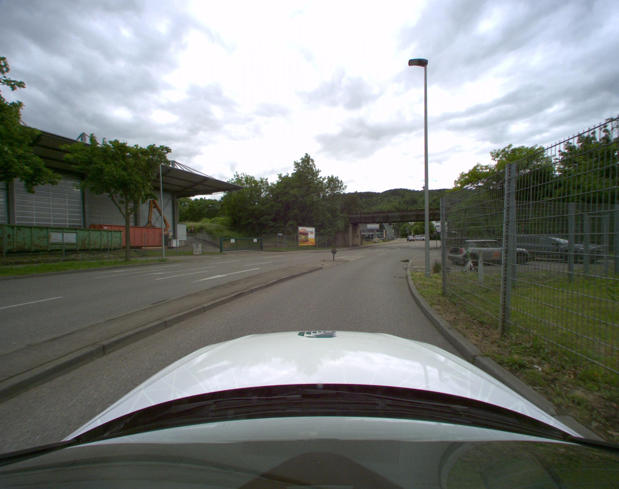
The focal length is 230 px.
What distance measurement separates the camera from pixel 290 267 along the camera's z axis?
1252cm

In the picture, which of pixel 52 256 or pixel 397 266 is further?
pixel 52 256

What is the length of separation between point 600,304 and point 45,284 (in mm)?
15929

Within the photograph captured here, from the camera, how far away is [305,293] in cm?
694

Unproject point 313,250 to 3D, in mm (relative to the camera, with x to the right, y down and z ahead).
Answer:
(-34, 1010, 33499)

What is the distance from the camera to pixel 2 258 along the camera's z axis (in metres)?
13.5

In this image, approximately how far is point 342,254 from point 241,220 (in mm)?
27251

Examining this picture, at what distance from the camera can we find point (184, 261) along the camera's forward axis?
1819 centimetres

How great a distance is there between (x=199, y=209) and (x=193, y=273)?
77680 mm

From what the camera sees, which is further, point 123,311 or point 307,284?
point 307,284

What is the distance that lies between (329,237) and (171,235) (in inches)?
916

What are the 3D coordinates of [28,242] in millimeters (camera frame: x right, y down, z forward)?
(-18371, -34, 14889)

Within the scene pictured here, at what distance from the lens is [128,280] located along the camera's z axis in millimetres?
9321

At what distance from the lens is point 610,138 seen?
2.08 meters

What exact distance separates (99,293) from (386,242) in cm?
6147

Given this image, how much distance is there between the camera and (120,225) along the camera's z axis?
93.4 feet

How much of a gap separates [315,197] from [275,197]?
7893mm

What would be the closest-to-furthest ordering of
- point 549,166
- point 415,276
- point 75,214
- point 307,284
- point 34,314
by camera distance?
point 549,166 → point 34,314 → point 307,284 → point 415,276 → point 75,214

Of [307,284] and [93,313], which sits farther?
[307,284]

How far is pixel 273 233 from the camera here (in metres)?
41.6

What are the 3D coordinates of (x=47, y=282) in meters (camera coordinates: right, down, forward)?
(-10.45, 1.52, 9.09)

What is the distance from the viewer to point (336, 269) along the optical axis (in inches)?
506

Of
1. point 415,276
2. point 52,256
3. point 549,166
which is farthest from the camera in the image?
point 52,256
